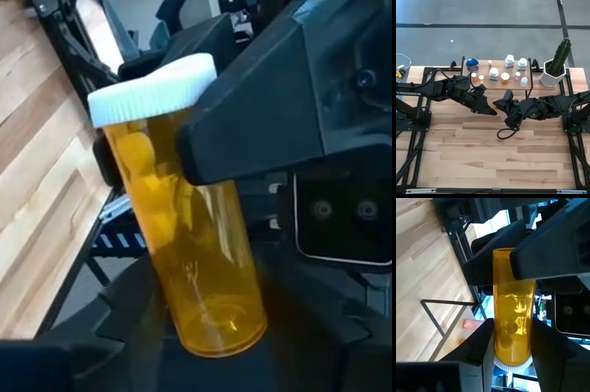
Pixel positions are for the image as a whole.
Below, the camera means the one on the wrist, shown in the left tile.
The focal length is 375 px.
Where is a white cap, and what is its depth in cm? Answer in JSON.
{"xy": [151, 89], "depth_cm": 8.3}
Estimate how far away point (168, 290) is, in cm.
8.9
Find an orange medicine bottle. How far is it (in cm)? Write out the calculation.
Pixel: (191, 224)
Edge pixels: (149, 75), (207, 356)
Size in the image = sqrt((207 - 149)^2 + (356 - 75)^2) = 287 px
Physical size: about 6.7 cm
Depth = focal length * physical size / size in the image = 375 * 6.7 / 287 = 8.8 cm
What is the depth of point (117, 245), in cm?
85.2
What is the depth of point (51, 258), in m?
0.54
